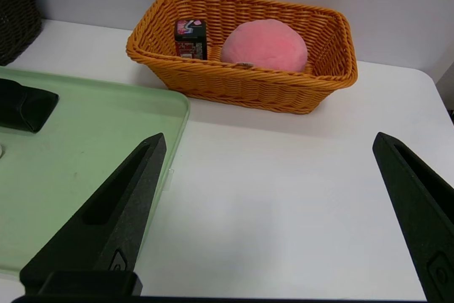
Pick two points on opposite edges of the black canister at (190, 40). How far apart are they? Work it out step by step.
Real size ≈ 3.9 cm
Edge pixels: (175, 40), (206, 40)
Apparent size = 206 - 175 = 31 px
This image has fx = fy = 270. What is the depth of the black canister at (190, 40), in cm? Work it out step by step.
Distance from the camera = focal length × real size / apparent size = 270 × 3.9 / 31 = 34.0 cm
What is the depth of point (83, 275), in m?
0.063
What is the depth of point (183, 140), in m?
0.363
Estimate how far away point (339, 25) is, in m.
0.411
